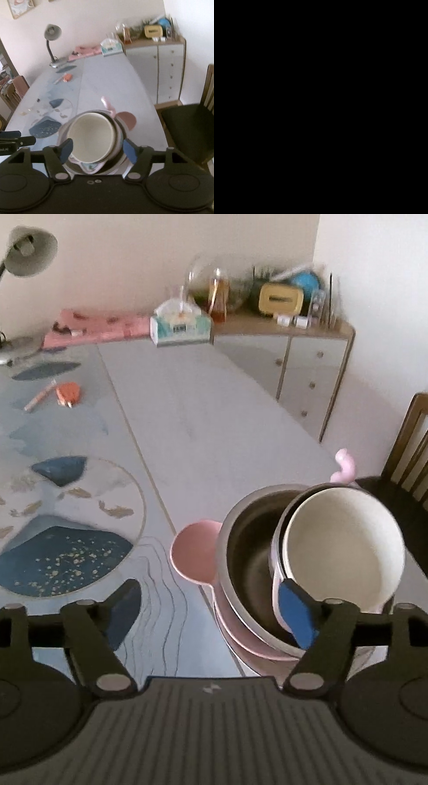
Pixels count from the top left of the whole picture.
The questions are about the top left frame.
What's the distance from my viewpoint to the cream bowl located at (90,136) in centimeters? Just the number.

27.0

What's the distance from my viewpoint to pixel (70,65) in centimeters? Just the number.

93.4

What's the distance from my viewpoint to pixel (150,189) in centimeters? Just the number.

4.3

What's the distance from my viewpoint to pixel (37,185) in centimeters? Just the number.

4.1

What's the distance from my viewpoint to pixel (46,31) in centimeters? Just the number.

73.1

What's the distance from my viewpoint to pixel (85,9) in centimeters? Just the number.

89.4

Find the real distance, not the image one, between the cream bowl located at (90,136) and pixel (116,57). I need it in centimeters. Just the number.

72.2

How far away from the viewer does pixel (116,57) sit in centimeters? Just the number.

84.2

